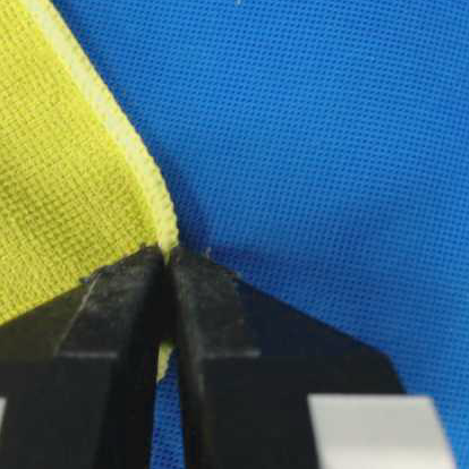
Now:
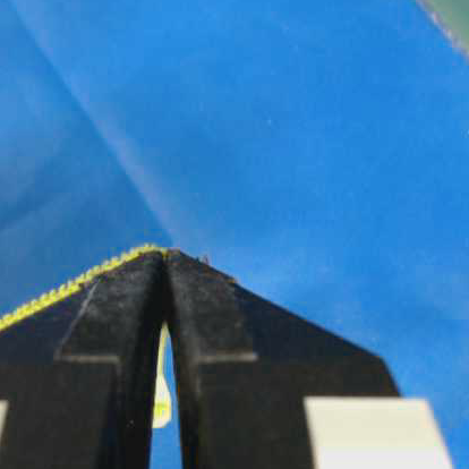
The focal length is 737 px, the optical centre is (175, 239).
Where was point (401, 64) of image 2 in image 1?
out of view
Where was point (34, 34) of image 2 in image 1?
out of view
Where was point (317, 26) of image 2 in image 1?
out of view
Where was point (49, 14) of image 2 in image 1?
out of view
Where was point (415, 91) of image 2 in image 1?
out of view
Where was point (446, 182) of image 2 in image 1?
out of view
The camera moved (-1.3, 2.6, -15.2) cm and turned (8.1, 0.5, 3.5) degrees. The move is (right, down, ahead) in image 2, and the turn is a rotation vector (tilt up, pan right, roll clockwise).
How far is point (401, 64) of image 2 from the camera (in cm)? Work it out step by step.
Match in image 1: out of view, so can't triangulate
Depth ≈ 34.2 cm
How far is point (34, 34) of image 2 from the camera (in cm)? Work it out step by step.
Match in image 1: out of view, so can't triangulate
Depth ≈ 34.0 cm
